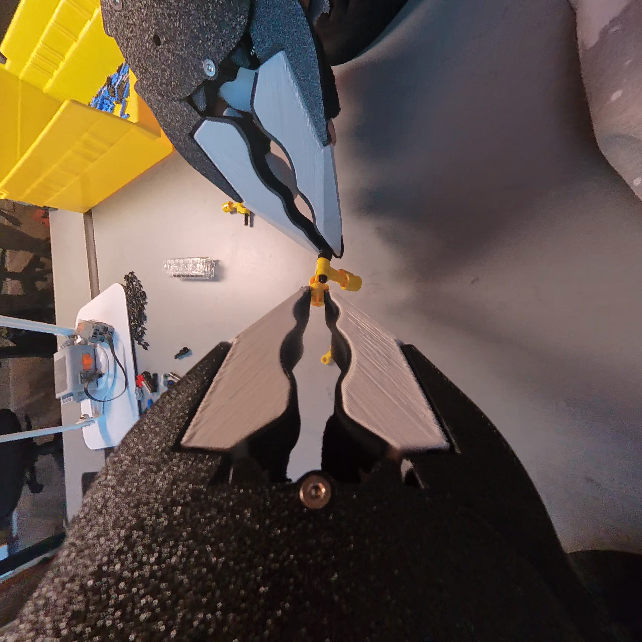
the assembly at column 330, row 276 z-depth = 6.0 inches
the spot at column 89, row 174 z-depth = 14.1 inches
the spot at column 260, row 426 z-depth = 2.7 inches
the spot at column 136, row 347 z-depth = 14.4 inches
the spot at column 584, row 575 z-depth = 5.2 inches
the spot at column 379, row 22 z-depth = 8.0 inches
